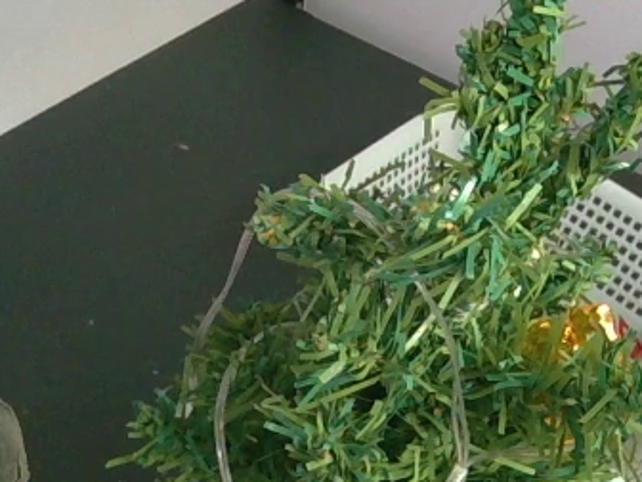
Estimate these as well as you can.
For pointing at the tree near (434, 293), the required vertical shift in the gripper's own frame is down.
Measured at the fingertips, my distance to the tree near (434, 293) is 0.092 meters.
